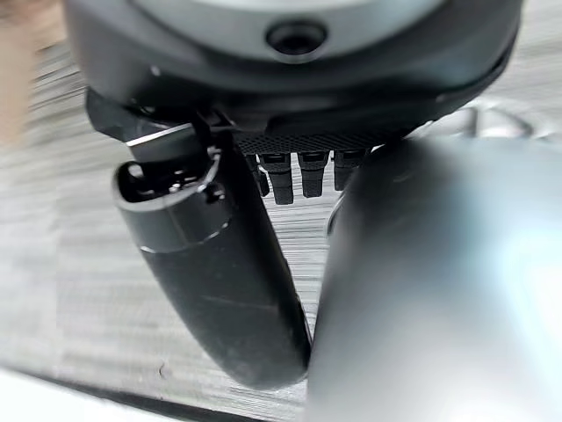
The estimated depth of the point at (532, 171) from the camera is 9.8 cm.
The point at (242, 243) has a depth from the camera of 6.2 cm.
The depth of the point at (31, 313) is 72.2 cm.
Between the point at (349, 68) and the point at (341, 186), the nearer to the camera turns out to be the point at (349, 68).
Between the point at (358, 376) and the point at (242, 243), the distance is 4.3 cm.
